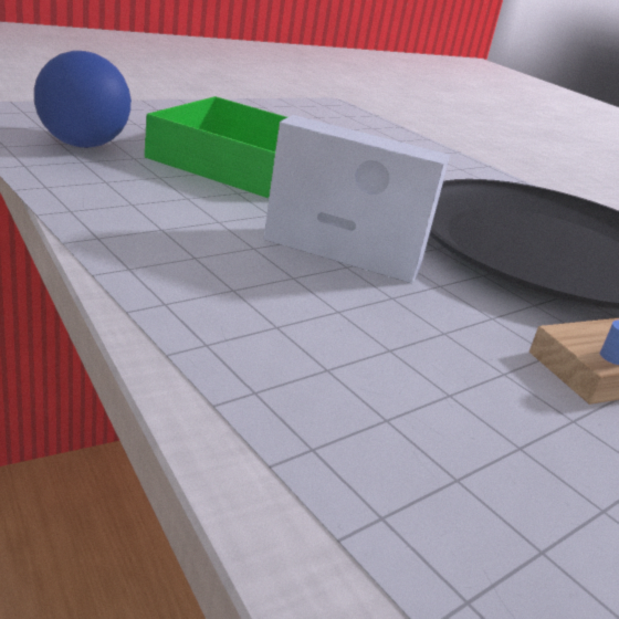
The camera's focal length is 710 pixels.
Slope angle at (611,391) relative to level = 90°
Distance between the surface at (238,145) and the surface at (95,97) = 10.1 cm
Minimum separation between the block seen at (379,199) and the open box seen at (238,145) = 4.6 cm
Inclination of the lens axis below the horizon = 29°
